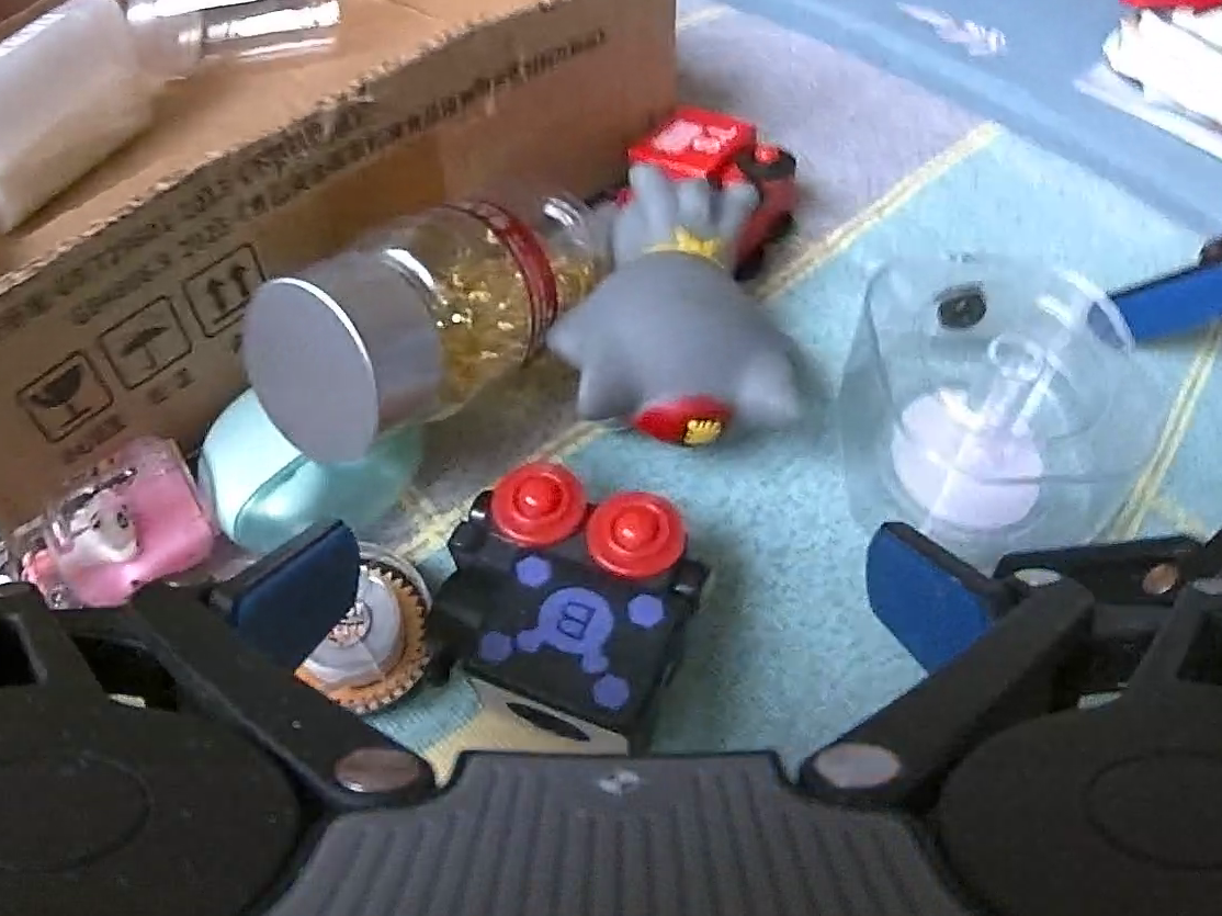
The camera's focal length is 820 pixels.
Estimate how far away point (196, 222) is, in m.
0.165
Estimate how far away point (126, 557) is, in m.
0.160
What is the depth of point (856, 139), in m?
0.312
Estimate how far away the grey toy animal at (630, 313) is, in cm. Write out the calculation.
Physical size ≈ 4.7 cm
Opposite edges: (551, 331), (743, 288)
Size in pixels = √((743 - 551)² + (331 - 288)²) = 197 px
Depth = focal length · physical size / size in pixels = 820 · 4.7 / 197 = 19.6 cm
